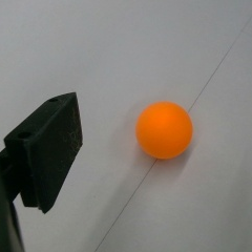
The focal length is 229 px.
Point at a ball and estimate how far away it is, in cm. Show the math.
Position in the image: (163, 128)
Endpoints: (164, 101), (164, 159)
Size in the image = 159 - 101 = 58 px
True size ~ 3.9 cm
Depth = focal length * true size / size in the image = 229 * 3.9 / 58 = 15.4 cm
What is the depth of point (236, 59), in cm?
22.1
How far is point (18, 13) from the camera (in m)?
0.226
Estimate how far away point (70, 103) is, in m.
0.093
